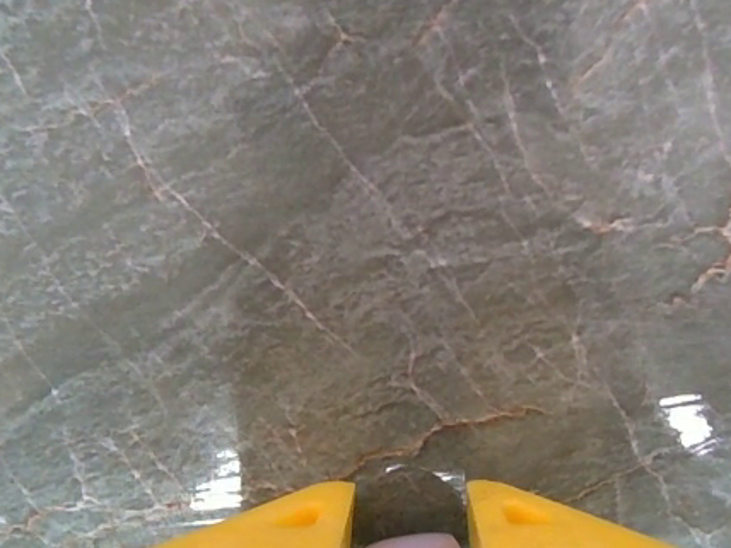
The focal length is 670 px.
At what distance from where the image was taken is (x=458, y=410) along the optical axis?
8.8 cm

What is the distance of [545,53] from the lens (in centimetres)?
7.3

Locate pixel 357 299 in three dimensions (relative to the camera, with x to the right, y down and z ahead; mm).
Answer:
(-1, 3, 84)

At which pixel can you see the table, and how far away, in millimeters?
[542, 111], 75 millimeters

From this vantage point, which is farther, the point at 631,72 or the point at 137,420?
the point at 137,420

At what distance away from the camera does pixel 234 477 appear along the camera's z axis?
0.10 m

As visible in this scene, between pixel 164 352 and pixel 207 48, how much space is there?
39mm

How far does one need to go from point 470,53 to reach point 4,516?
9.1 centimetres

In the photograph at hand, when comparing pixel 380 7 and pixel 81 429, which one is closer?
pixel 380 7

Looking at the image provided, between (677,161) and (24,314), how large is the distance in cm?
8.4

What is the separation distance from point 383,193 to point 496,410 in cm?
3.3

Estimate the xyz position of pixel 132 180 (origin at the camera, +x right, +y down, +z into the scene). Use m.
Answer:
(-0.028, -0.011, 0.082)

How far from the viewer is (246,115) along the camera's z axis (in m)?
0.08

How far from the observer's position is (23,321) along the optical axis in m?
0.09

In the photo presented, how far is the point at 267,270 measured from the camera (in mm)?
84

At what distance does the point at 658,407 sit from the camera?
0.281ft

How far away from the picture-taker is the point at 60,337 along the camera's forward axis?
90mm
